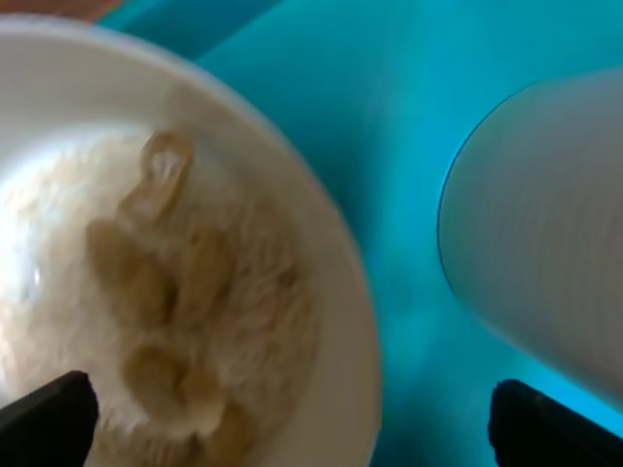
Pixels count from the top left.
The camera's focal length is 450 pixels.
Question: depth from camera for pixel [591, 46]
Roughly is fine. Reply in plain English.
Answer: I'd estimate 11 cm.

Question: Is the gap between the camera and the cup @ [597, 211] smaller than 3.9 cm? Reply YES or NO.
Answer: NO.

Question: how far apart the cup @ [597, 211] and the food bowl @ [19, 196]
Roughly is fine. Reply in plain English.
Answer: I'd say 13 cm.

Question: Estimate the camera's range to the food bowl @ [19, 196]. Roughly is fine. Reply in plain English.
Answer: Maybe 12 cm.

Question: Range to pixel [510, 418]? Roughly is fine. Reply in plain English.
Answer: 9 cm from the camera.

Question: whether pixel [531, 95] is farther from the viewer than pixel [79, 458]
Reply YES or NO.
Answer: YES.

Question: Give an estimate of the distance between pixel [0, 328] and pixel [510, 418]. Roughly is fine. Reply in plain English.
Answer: ~13 cm

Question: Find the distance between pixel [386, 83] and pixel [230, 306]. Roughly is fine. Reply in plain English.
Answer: Around 7 cm, point to point.

